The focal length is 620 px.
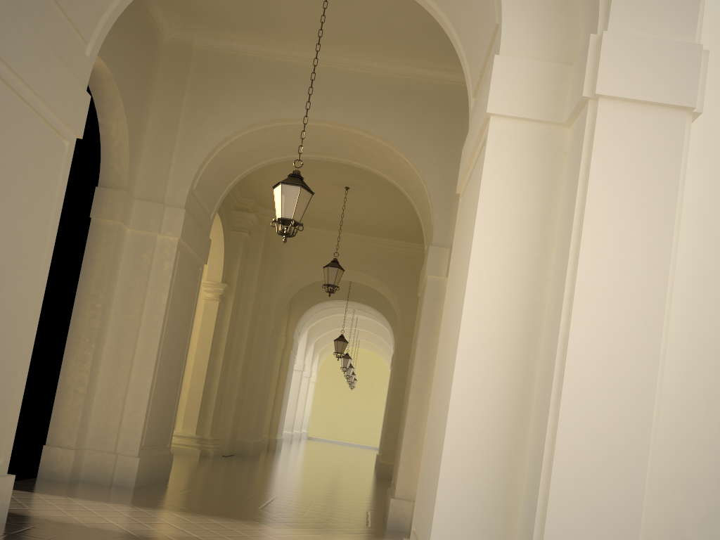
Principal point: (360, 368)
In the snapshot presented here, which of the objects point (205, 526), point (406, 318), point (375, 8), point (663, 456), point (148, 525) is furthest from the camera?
point (406, 318)

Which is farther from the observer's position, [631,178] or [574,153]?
[574,153]

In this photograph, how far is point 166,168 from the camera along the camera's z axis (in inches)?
347

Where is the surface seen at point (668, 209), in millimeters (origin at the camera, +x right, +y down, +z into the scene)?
(1882, -966, 3758)

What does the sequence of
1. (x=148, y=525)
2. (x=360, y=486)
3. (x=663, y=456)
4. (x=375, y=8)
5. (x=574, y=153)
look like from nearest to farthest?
(x=574, y=153) → (x=663, y=456) → (x=148, y=525) → (x=375, y=8) → (x=360, y=486)

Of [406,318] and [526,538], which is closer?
[526,538]

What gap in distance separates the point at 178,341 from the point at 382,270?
8951mm

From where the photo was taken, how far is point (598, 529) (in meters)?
3.58

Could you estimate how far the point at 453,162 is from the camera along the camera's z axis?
8.87 metres

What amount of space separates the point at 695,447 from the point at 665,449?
267 mm

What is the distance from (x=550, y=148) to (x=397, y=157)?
531cm

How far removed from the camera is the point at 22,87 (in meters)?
4.84

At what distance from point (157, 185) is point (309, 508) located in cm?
519

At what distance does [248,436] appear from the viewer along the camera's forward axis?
1701 centimetres

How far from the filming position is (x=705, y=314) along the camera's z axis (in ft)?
18.1

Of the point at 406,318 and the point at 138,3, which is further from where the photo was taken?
the point at 406,318

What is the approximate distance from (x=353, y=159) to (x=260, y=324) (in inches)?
314

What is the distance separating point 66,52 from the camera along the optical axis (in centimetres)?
536

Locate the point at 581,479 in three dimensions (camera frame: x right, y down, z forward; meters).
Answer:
(1.30, 0.65, 3.61)

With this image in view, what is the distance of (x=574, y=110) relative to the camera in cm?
401

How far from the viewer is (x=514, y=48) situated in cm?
429

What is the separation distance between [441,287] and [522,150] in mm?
4500

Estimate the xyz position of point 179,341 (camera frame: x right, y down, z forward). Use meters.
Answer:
(-2.80, -0.42, 9.56)
